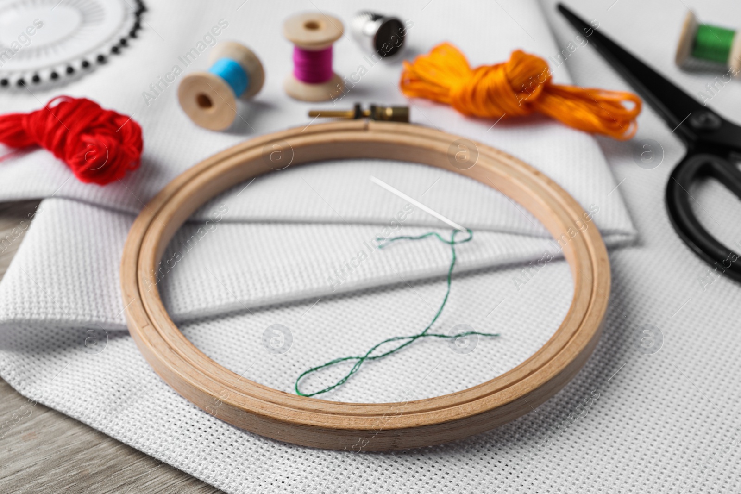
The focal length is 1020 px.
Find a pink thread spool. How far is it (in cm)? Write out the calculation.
Location: (313, 57)
Endpoints: (312, 12), (314, 101)
Span in pixels = √((314 − 312)² + (101 − 12)²) = 89 px
True span ≈ 3.8 cm
Depth = focal length × true span / span in pixels = 1020 × 3.8 / 89 = 43.6 cm
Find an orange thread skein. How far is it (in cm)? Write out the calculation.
Location: (517, 92)
Endpoints: (404, 67), (637, 114)
Span in pixels = √((637 − 404)² + (114 − 67)²) = 238 px
True span ≈ 9.9 cm
Depth = focal length × true span / span in pixels = 1020 × 9.9 / 238 = 42.4 cm
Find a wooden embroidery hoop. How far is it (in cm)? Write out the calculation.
Location: (361, 417)
Endpoints: (124, 291), (606, 302)
Span in pixels = √((606 − 124)² + (302 − 291)²) = 482 px
True span ≈ 16.8 cm
Depth = focal length × true span / span in pixels = 1020 × 16.8 / 482 = 35.6 cm
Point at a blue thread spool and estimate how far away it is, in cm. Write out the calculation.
Location: (222, 86)
Endpoints: (191, 119), (252, 52)
Span in pixels = √((252 − 191)² + (119 − 52)²) = 91 px
True span ≈ 3.8 cm
Depth = focal length × true span / span in pixels = 1020 × 3.8 / 91 = 42.6 cm
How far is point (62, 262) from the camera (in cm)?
37.5
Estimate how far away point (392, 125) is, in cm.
42.3
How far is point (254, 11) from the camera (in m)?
0.490
